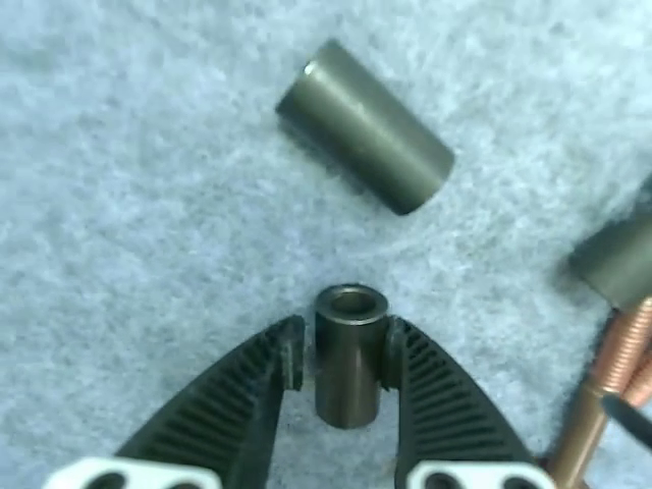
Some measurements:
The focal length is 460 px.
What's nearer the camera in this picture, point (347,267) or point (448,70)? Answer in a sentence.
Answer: Of point (347,267) and point (448,70), nearest the camera position is point (448,70).
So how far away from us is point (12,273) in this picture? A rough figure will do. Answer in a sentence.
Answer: From the lens, point (12,273) is about 12 centimeters away.
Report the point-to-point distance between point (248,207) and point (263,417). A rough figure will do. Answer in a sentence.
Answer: distance from point (248,207) to point (263,417) is roughly 5 centimeters
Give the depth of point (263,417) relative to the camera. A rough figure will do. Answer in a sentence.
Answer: In camera coordinates, point (263,417) has a depth of 9 centimeters.
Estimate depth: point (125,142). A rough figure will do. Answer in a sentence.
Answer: Point (125,142) lies at roughly 10 centimeters from the camera.
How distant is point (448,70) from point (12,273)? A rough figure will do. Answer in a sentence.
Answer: The direct distance between point (12,273) and point (448,70) works out to 12 centimeters.
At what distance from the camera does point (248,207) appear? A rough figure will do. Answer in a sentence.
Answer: In this image, the depth of point (248,207) is roughly 11 centimeters.
